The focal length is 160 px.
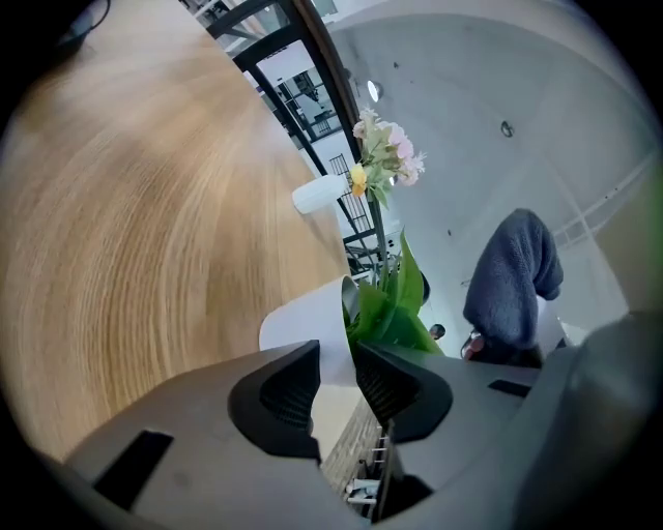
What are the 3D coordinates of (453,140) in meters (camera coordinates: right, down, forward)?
(2.703, -2.799, 2.473)

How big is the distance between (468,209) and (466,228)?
1.879 feet

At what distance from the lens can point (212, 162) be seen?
0.455 ft

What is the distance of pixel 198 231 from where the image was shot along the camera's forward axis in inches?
4.46

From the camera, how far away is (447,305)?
4441 millimetres

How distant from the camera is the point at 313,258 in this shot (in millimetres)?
355

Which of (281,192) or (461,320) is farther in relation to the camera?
(461,320)

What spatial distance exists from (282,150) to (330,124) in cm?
915.3

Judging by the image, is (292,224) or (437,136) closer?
(292,224)

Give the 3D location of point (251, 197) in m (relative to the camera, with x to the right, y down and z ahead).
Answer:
(-0.117, -0.094, 0.198)

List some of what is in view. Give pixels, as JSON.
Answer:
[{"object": "white pot", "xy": [306, 326]}]

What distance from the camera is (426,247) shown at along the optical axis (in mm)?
5116

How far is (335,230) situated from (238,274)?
1.780 ft

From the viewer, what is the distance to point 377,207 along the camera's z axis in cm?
107.1

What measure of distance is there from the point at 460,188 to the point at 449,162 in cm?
75.4

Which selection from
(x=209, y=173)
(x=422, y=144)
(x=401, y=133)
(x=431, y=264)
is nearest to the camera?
(x=209, y=173)

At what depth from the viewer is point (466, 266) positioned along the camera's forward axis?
391.7cm

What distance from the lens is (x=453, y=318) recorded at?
4240 millimetres
